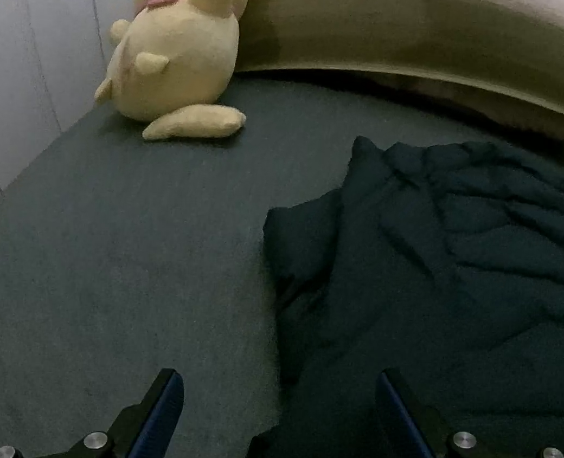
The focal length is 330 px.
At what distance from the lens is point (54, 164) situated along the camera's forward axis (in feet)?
1.14

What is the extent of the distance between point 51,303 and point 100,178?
0.511 feet

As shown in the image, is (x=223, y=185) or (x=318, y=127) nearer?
(x=223, y=185)

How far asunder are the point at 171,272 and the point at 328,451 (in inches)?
6.47

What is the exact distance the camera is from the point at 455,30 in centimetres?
39.4

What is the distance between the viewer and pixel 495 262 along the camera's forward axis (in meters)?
0.17

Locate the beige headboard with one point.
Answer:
(441, 18)

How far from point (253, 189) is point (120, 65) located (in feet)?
0.77

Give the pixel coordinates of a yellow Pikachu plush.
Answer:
(181, 40)

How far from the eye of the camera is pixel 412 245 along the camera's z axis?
0.18m

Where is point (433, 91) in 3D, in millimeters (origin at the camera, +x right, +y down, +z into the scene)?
(259, -250, 503)

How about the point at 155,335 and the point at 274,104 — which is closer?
the point at 155,335

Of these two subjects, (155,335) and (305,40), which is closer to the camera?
(155,335)

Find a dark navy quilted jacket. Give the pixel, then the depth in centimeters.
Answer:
(485, 294), 15.8 centimeters

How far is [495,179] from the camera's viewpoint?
231 mm

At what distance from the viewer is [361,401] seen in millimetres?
119

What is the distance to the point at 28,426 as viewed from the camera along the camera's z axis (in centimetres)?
13.5

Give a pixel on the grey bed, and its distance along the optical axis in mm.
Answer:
(88,268), 227 mm

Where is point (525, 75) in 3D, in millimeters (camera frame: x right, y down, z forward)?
(393, -276, 396)

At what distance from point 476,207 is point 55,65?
1.46 m

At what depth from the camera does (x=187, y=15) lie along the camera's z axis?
1.058 ft
